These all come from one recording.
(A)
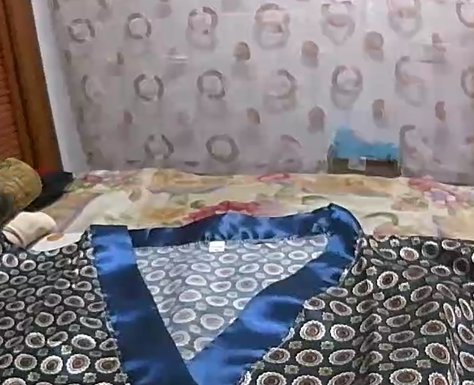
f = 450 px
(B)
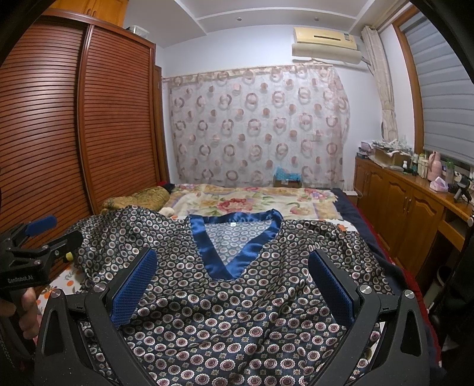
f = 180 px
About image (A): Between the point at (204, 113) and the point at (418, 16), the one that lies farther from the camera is the point at (204, 113).
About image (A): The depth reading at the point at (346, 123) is 208 cm.
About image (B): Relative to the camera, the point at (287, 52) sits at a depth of 159 cm.
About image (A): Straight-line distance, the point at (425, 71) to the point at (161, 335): 200 cm.
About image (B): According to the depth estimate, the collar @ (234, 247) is 37 cm from the camera.
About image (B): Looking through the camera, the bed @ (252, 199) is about 137 cm away.
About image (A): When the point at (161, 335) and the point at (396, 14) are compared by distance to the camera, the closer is the point at (161, 335).
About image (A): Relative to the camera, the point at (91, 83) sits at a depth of 223 cm.
